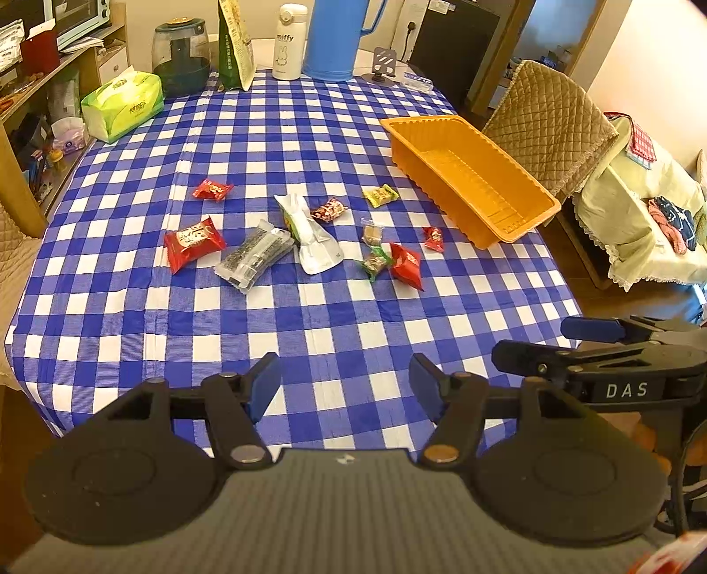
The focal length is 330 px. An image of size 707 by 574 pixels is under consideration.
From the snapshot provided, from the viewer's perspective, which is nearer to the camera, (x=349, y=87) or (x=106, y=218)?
(x=106, y=218)

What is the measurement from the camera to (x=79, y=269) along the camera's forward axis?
0.999ft

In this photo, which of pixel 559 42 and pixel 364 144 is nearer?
pixel 364 144

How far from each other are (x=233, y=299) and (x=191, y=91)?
1.669 ft

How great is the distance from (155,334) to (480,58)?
1.39 meters

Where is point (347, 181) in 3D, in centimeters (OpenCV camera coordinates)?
(0.3, -14.5, 47.3)

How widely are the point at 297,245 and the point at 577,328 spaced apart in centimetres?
30.7

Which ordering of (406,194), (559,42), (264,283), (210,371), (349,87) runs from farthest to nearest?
(559,42) → (349,87) → (406,194) → (264,283) → (210,371)

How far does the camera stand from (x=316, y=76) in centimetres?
68.6

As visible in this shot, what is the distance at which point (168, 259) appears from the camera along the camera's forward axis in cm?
33.2

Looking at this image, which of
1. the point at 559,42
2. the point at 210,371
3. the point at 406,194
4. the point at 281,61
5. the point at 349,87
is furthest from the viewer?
the point at 559,42

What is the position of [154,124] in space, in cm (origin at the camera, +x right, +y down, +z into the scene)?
(-35.0, -28.5, 48.5)

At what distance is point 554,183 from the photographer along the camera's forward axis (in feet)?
2.78

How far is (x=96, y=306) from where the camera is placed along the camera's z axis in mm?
287

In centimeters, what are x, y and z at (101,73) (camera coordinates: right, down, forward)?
(-95.9, -81.2, 83.0)

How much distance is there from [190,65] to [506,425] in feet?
2.63

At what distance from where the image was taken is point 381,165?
518mm

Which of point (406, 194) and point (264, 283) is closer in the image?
point (264, 283)

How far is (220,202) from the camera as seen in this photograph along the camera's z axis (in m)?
0.41

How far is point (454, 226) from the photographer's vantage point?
46.7cm

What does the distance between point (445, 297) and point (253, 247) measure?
0.23 m

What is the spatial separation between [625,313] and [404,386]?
2230mm

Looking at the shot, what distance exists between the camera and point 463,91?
114.3 centimetres
